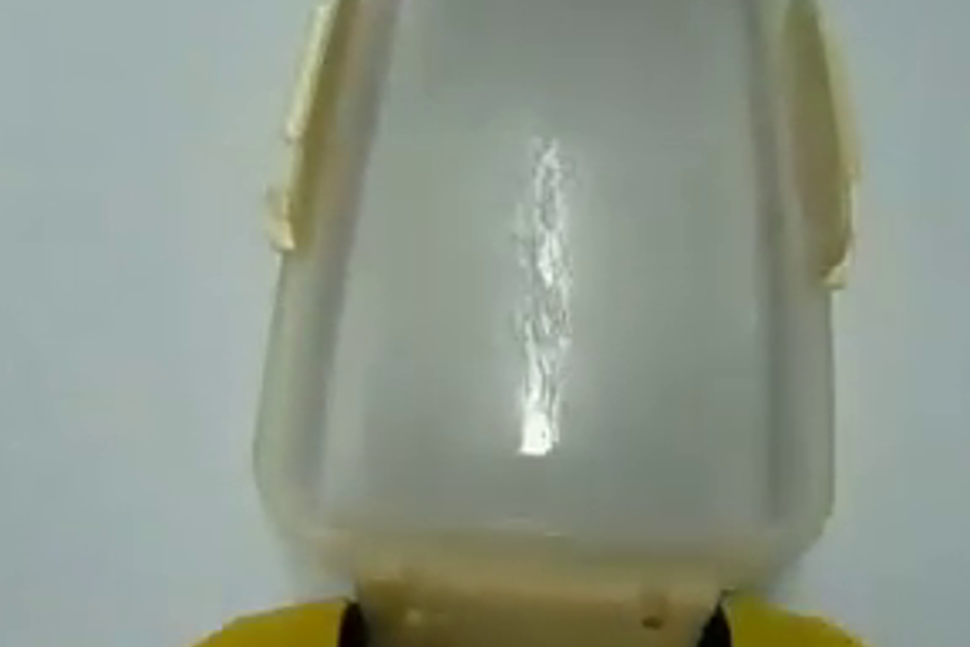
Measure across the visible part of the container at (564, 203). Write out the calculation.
Real span ~ 11.6 cm
Opposite edges: (288, 253), (829, 286)
Apparent span = sqrt((829 - 288)**2 + (286 - 253)**2) = 542 px
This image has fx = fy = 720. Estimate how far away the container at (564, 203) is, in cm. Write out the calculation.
Distance from the camera = focal length * real span / apparent span = 720 * 11.6 / 542 = 15.4 cm
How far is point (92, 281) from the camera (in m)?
0.147
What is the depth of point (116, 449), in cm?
13.4
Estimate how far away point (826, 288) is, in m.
0.146
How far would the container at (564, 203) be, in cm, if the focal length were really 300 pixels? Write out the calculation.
Distance from the camera = focal length * real span / apparent span = 300 * 11.6 / 542 = 6.4 cm
